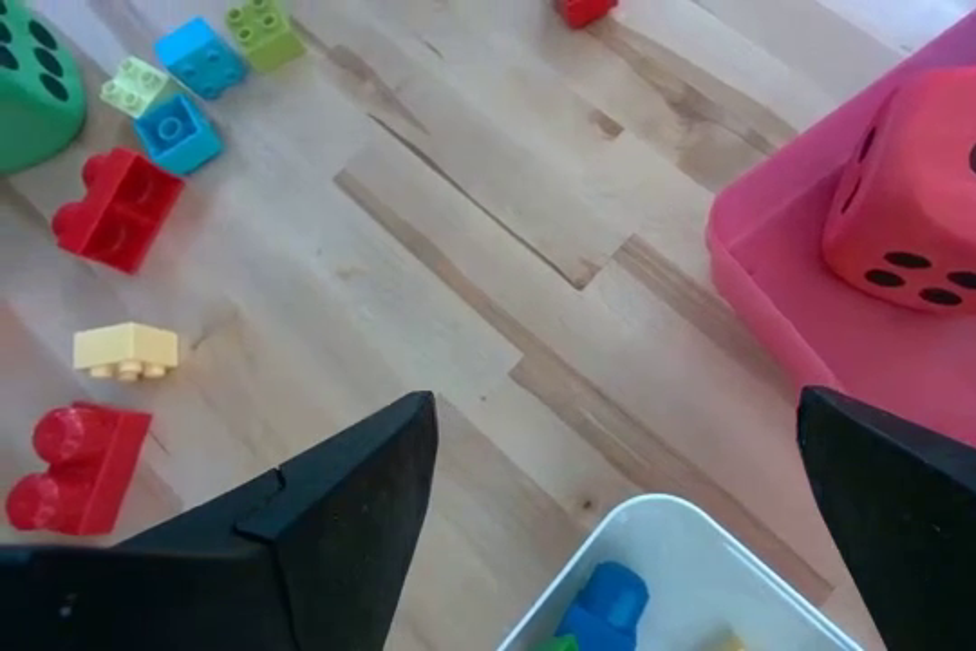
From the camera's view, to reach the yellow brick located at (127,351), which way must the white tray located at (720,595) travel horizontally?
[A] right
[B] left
B
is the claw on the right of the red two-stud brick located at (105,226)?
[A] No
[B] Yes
B
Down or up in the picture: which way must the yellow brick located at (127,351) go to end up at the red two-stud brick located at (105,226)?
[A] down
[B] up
B
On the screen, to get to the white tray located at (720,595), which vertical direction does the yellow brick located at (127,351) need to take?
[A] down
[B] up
A
